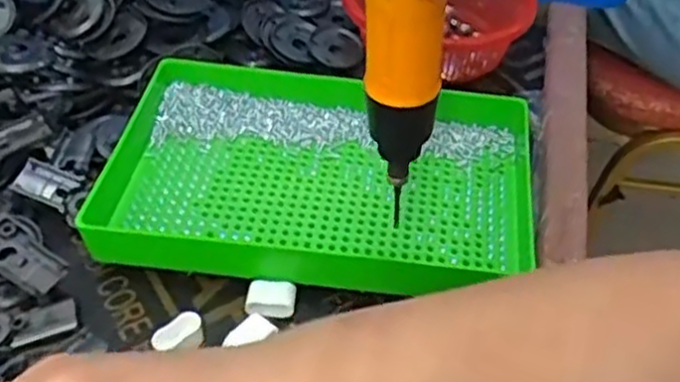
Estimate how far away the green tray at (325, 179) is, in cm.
45.9
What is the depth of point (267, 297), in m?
0.405
